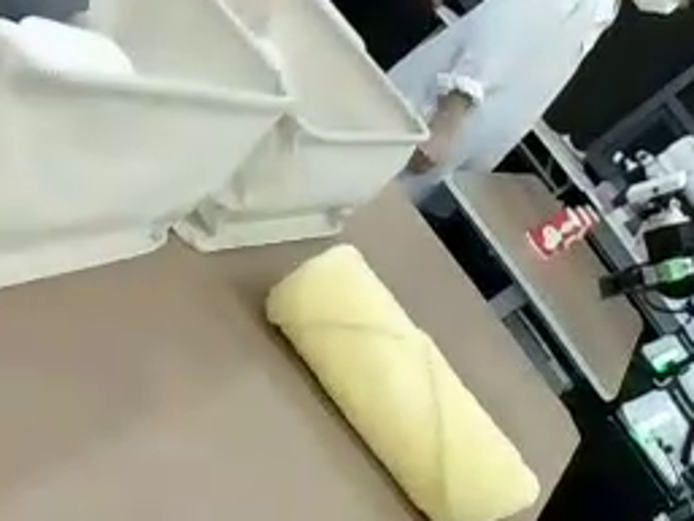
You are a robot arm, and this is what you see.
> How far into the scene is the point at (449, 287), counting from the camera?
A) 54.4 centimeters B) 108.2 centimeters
B) 108.2 centimeters
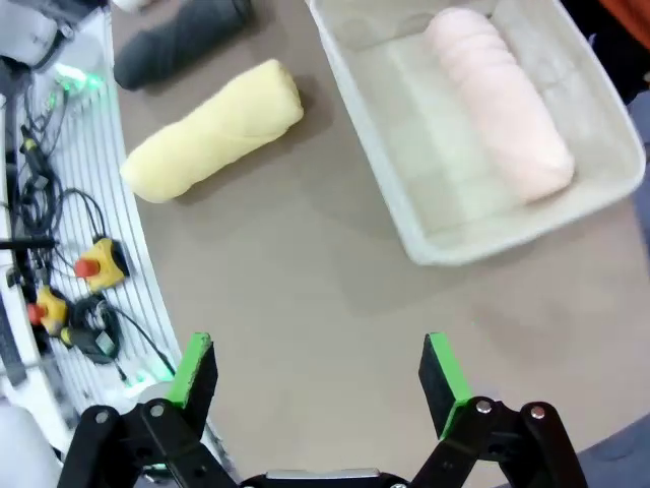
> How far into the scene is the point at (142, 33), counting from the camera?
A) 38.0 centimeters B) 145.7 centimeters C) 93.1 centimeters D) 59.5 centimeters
A) 38.0 centimeters
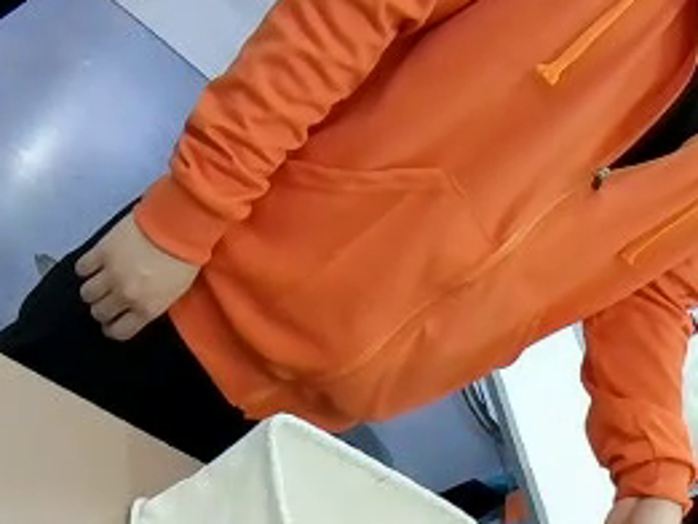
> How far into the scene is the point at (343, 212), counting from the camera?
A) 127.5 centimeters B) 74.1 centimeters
B) 74.1 centimeters
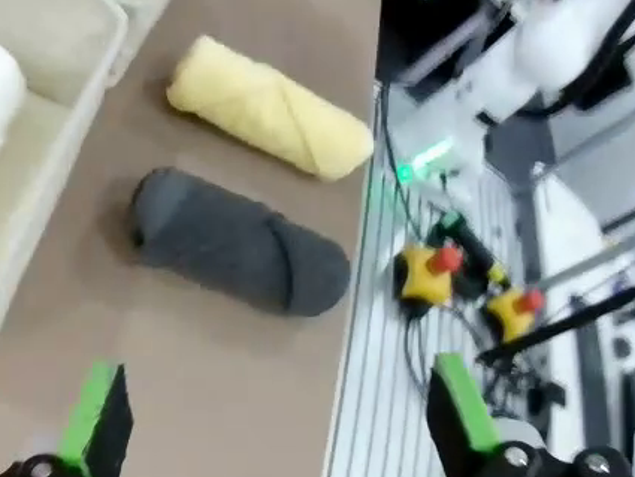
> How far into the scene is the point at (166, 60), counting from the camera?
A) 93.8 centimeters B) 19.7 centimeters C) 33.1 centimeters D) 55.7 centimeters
D) 55.7 centimeters
